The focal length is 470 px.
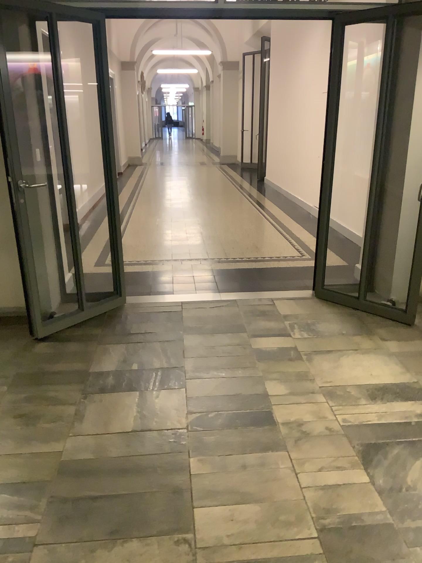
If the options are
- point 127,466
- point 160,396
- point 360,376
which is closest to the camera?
point 127,466

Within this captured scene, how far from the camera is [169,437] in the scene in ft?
7.41

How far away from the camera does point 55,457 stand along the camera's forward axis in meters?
2.13

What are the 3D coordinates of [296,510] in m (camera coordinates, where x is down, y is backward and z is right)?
(0.92, -1.83, 0.34)

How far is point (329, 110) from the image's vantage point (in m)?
3.49

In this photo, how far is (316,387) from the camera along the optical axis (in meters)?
2.66

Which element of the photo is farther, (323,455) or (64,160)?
(64,160)

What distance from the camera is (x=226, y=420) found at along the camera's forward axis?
2.39 m

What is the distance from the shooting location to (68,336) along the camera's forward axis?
10.7 feet

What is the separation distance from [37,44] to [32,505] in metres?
2.88

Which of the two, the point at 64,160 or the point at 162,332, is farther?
the point at 64,160

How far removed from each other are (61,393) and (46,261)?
1230mm

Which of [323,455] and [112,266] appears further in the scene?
[112,266]

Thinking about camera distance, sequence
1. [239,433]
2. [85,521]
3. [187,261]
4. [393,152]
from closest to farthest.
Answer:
[85,521] → [239,433] → [393,152] → [187,261]

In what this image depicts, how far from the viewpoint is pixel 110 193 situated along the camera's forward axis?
3561 mm

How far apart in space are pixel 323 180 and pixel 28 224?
2.23m

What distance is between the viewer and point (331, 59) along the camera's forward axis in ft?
11.0

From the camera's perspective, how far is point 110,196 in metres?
3.56

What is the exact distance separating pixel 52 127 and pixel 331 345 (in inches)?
101

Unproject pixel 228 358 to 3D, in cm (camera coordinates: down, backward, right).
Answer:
(53, -297, 12)

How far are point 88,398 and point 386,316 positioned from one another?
2277 mm

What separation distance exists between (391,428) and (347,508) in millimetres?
593

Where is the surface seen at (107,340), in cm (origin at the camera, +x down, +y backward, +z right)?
(45, -319, -70)
